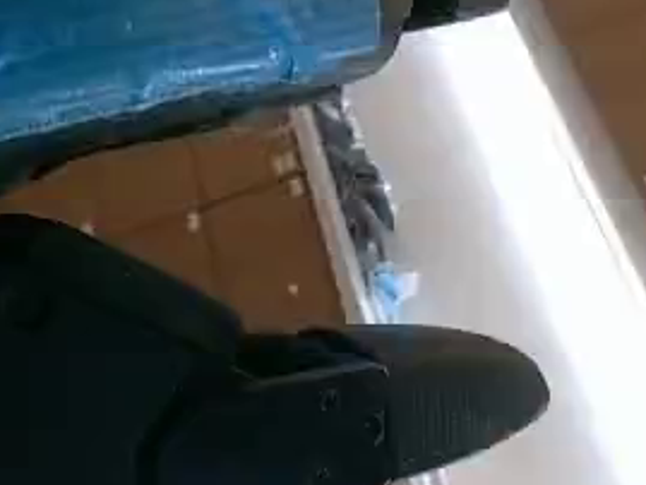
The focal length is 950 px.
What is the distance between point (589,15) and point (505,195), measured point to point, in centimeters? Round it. 53cm
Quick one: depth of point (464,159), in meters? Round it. Looks like 2.70m.
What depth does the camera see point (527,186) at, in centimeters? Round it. That's 259cm.
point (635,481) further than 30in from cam Yes
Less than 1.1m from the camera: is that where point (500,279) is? No
